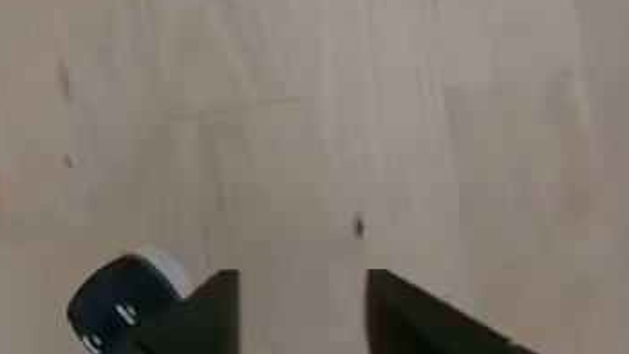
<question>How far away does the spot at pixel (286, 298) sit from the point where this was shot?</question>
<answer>0.197 m</answer>
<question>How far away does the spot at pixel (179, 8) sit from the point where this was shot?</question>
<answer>0.197 m</answer>
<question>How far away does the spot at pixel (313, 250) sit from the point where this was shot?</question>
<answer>0.198 m</answer>
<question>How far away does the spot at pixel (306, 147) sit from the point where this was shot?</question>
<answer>0.199 m</answer>
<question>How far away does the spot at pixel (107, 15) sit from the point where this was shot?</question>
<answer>0.196 m</answer>
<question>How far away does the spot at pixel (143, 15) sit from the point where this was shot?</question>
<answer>0.197 m</answer>
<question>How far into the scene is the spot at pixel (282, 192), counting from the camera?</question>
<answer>0.198 m</answer>
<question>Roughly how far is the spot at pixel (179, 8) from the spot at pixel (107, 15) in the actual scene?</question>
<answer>0.025 m</answer>
